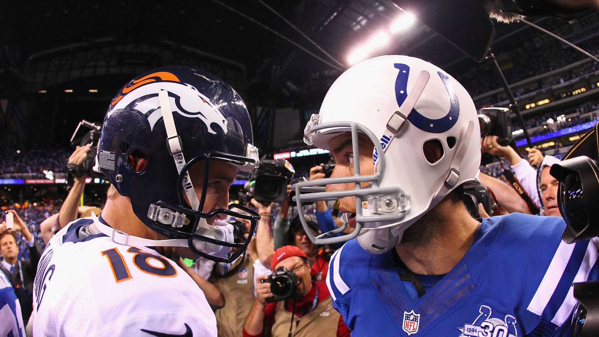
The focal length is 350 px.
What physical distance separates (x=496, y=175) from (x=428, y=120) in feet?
65.5

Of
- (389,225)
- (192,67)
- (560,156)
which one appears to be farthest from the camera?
(560,156)

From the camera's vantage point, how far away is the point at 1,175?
67.4 ft

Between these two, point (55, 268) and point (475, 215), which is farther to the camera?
point (475, 215)

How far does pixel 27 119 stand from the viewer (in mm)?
21781

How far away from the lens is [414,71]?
52.3 inches

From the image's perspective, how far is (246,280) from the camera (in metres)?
3.36

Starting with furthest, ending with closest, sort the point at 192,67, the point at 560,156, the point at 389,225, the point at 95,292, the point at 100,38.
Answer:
1. the point at 100,38
2. the point at 560,156
3. the point at 192,67
4. the point at 389,225
5. the point at 95,292

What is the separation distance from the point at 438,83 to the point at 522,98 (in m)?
24.0

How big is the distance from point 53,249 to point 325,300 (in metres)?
2.02

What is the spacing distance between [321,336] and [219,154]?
6.21ft

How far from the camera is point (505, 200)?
2.78 meters

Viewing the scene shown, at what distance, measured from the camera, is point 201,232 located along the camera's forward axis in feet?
4.28

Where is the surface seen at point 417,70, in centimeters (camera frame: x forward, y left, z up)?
(133, -45, 37)

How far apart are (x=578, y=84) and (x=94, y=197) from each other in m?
30.2

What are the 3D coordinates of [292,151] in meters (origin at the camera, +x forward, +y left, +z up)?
(23.39, 0.44, 1.10)

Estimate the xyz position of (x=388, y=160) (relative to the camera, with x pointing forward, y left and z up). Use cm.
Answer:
(128, -32, 3)

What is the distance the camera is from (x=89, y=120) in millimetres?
22281

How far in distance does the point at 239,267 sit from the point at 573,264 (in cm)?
285

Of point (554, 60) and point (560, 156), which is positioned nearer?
point (560, 156)

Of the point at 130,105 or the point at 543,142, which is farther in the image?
the point at 543,142

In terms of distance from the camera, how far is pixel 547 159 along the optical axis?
1.90 meters

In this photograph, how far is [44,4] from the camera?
1352 centimetres
